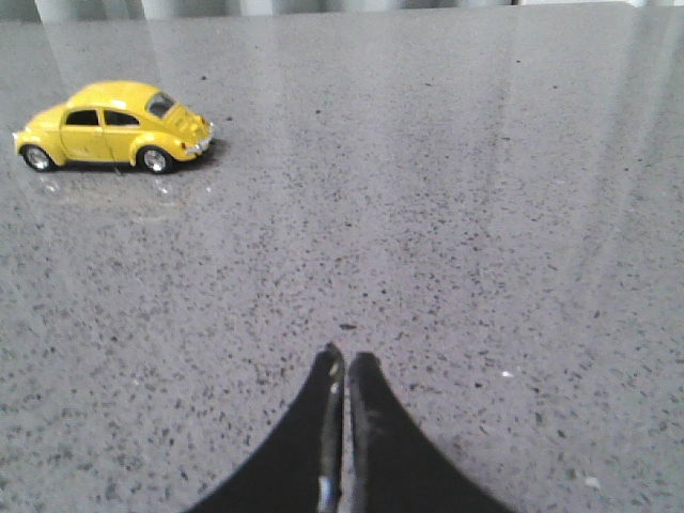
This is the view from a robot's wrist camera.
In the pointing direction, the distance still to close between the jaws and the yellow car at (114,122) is 19 centimeters.
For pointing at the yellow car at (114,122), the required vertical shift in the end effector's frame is up.
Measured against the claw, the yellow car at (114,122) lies left.
